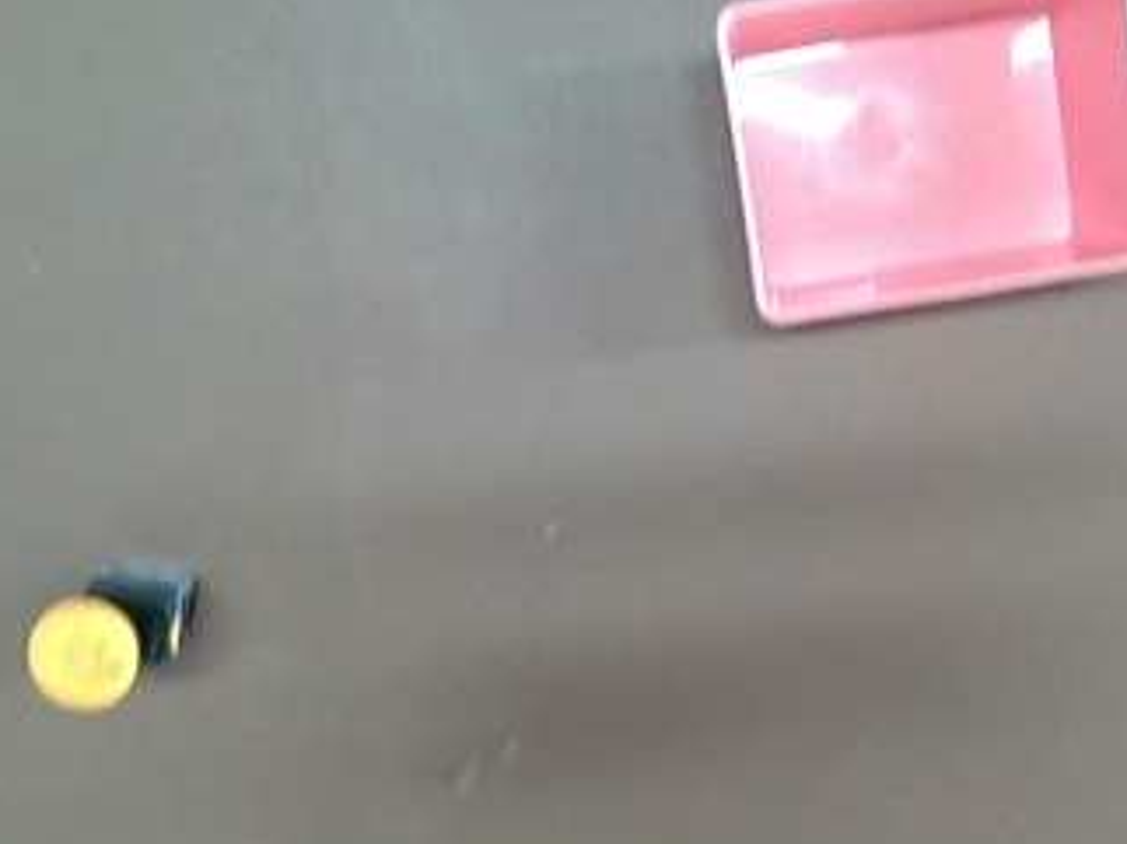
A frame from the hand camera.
Input: Give your best guess for how wide the yellow cap seen at (85, 653) is. In cm, please. Leave out the unit.
Output: 4.0
